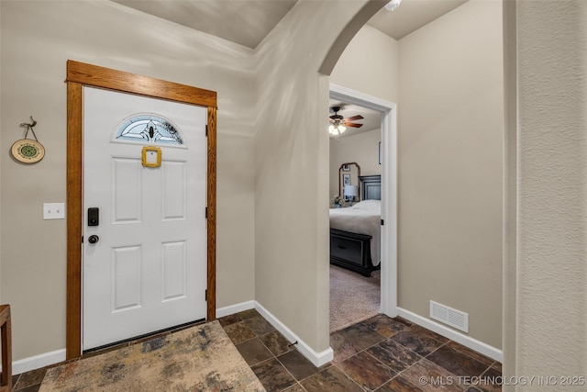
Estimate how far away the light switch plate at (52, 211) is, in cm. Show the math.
Edges: (42, 211), (65, 211)
Physical span ~ 16.5 cm
Apparent span = 65 - 42 = 23 px
Focal length ~ 250 px
Distance from the camera = focal length * physical span / apparent span = 250 * 16.5 / 23 = 179.3 cm
